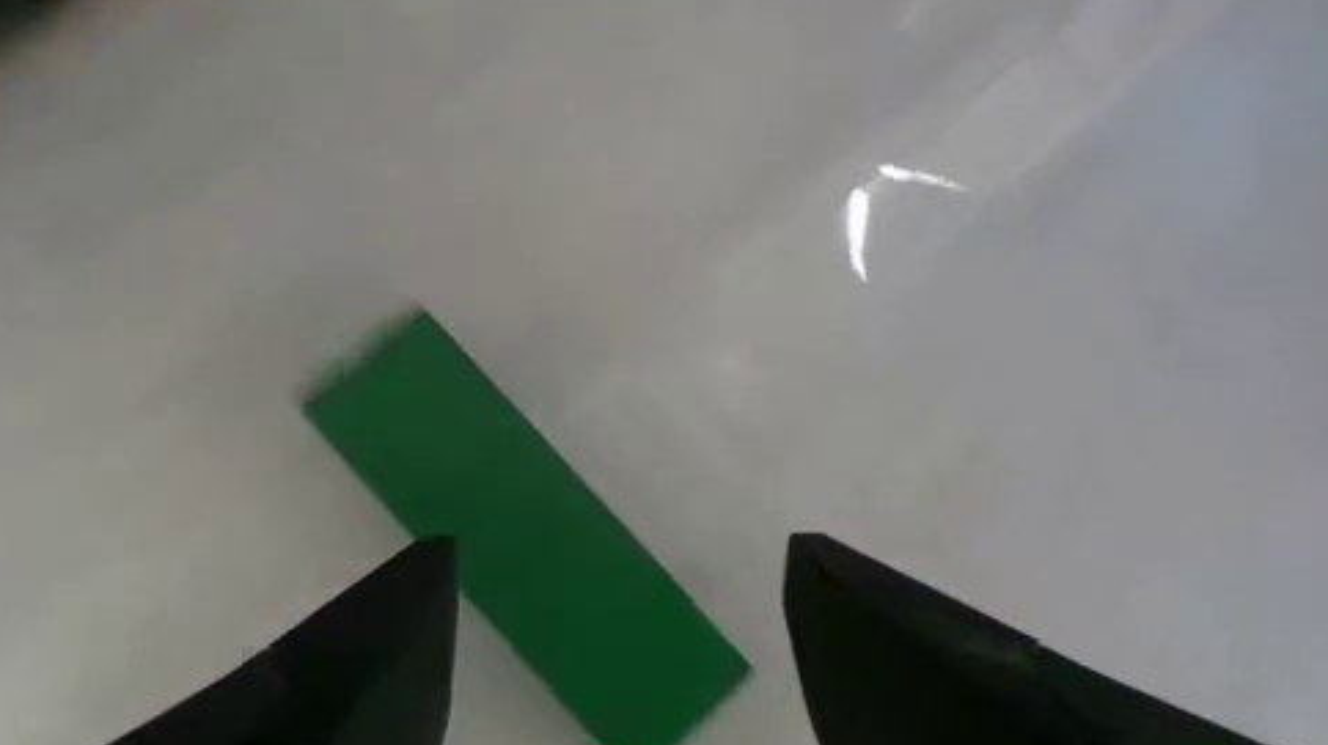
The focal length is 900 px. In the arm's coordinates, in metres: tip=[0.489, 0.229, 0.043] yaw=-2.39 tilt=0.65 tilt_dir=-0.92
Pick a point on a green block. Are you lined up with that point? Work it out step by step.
Green block: at (521, 581)
Going straight down, the gripper lands at: (619, 597)
Offset right in the picture ≈ -0.014 m
Offset up in the picture ≈ 0.002 m
Picture right, in the arm's axes = (cos(yaw), sin(yaw)) = (cos(-2.39), sin(-2.39)) = (-0.731, -0.683)
Picture up, in the arm's axes = (-sin(yaw), cos(yaw)) = (0.683, -0.731)
Move = offset right · picture right + offset up · picture up = -0.014 · (-0.731, -0.683) + 0.002 · (0.683, -0.731) = (0.012, 0.008) m
Target = tip + move = (0.489, 0.229) + (0.012, 0.008) = (0.501, 0.237) m
Length of the move = √(0.012² + 0.008²) = 0.014 m
Lined up (within 0.02 m)? 0.014 < 0.02, so yes
